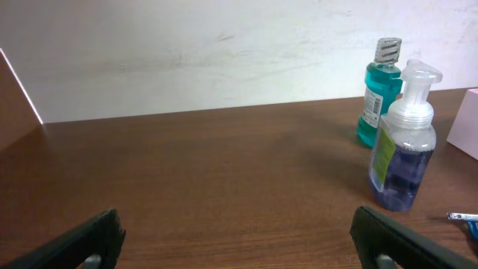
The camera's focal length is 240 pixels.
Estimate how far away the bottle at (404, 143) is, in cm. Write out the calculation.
Physical size ≈ 17.8 cm
Opposite edges: (389, 209), (423, 63)
Size in the image = √((423 − 389)² + (209 − 63)²) = 150 px
Depth = focal length × physical size ÷ size in the image = 240 × 17.8 ÷ 150 = 28.5 cm
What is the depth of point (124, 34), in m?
0.542
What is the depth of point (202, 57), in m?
0.568
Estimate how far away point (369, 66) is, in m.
0.392
